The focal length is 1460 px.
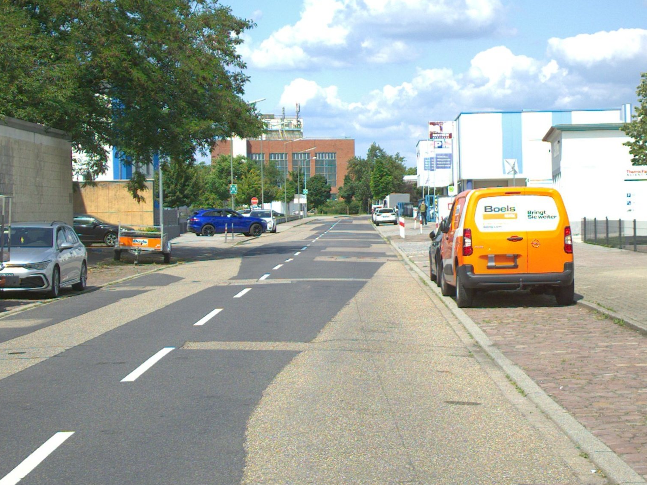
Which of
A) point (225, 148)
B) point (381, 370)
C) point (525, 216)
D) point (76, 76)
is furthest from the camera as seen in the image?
point (225, 148)

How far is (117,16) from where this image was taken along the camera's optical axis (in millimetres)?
43402

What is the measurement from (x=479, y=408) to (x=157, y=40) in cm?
3450

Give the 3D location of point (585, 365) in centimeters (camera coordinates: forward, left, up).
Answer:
(1466, -263, -123)

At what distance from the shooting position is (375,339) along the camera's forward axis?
17497 millimetres

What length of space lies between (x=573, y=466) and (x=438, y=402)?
2820 mm

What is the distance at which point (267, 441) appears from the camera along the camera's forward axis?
402 inches

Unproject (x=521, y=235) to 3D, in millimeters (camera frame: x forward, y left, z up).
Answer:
(22131, -2997, 114)

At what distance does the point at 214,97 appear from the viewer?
48.0 m

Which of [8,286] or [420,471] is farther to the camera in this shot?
[8,286]

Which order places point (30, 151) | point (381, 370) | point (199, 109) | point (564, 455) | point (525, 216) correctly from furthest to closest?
point (199, 109), point (30, 151), point (525, 216), point (381, 370), point (564, 455)

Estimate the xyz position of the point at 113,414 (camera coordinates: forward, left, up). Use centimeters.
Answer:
(1162, 167, -136)

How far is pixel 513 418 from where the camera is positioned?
37.5ft

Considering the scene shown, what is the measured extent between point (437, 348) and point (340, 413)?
548cm

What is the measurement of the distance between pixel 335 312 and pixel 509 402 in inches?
363

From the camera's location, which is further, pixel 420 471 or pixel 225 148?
pixel 225 148

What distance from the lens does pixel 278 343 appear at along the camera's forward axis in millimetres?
17089

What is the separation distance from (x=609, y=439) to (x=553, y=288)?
12810mm

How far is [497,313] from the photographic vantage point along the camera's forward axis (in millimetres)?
21273

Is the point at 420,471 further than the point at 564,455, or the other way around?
the point at 564,455

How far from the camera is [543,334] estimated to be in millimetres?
18148

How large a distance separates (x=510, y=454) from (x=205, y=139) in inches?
1443

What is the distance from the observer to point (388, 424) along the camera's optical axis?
436 inches
